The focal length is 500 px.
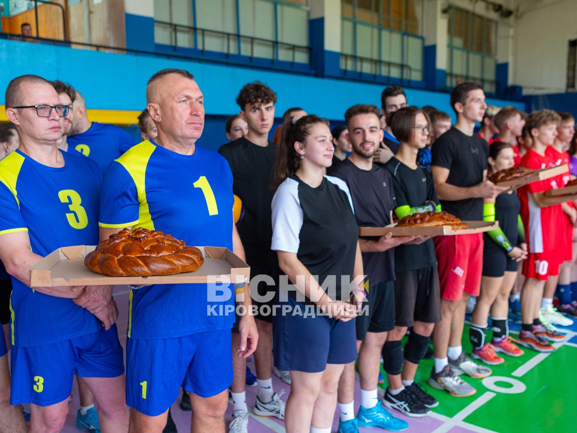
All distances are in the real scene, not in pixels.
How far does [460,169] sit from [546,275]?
1.57 m

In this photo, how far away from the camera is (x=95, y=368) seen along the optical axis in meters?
2.25

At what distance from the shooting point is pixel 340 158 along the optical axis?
14.3 feet

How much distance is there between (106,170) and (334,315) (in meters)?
1.25

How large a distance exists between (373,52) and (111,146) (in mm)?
13375

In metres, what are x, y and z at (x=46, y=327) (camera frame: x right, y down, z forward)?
(-1.03, 0.47, 2.13)

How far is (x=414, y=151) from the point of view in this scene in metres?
3.30

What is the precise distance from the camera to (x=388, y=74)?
16.1 metres

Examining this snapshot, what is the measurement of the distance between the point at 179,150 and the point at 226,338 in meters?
0.84

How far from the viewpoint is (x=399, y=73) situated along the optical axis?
54.7 ft

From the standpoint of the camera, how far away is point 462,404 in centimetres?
350

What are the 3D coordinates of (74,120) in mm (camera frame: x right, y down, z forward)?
(-1561, -699, 3653)

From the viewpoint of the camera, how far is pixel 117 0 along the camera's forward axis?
9.08 m

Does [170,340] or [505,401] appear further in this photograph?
[505,401]

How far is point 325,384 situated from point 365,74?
550 inches

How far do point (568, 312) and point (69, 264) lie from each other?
546cm

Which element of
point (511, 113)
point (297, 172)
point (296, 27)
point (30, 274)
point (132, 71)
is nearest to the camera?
point (30, 274)

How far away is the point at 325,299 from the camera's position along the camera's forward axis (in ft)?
7.97

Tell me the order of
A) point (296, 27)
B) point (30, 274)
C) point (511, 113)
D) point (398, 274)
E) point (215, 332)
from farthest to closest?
point (296, 27), point (511, 113), point (398, 274), point (215, 332), point (30, 274)

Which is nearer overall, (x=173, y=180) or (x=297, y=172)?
(x=173, y=180)

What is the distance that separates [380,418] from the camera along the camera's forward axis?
3.14 metres

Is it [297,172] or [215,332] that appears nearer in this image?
[215,332]

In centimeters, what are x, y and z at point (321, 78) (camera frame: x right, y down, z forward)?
(81, -340, 1234)
